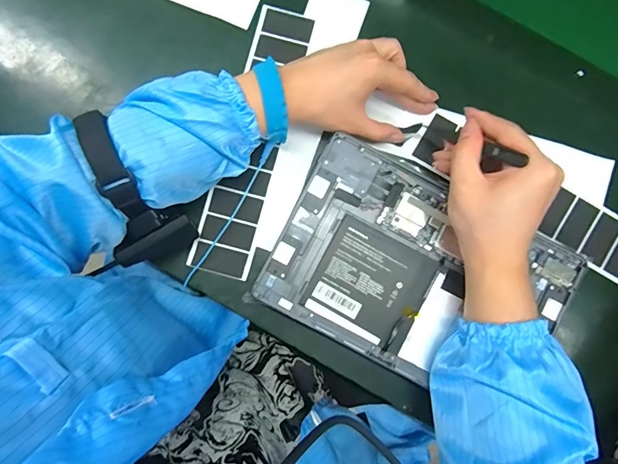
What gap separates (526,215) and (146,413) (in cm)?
27.5

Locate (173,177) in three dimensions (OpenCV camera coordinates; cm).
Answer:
(-10.8, -4.3, 31.5)

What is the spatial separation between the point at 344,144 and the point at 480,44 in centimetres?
18.5

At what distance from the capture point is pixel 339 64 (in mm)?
334

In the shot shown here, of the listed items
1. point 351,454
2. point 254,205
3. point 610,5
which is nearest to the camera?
point 351,454

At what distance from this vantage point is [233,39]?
395 millimetres

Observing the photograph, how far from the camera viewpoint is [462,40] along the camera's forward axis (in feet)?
1.31

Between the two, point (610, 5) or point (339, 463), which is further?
point (610, 5)

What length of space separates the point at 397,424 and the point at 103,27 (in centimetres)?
56.5

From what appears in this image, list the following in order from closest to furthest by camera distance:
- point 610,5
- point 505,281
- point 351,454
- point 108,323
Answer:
1. point 108,323
2. point 505,281
3. point 351,454
4. point 610,5

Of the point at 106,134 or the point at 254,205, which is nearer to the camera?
the point at 106,134

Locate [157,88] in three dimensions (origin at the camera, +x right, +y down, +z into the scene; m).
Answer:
(-0.119, -0.112, 0.309)

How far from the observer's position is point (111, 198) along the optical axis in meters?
0.31

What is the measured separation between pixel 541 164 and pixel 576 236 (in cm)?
15.5

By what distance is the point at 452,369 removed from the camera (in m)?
0.31

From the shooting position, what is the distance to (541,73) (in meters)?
0.40

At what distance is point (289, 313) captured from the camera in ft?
1.14

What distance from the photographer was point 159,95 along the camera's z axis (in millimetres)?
306

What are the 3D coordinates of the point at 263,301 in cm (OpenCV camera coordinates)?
(-4.0, 6.0, 34.5)

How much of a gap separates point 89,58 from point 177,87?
0.507 ft

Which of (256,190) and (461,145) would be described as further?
(256,190)

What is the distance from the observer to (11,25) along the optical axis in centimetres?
39.5

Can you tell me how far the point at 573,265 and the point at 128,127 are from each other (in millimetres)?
396
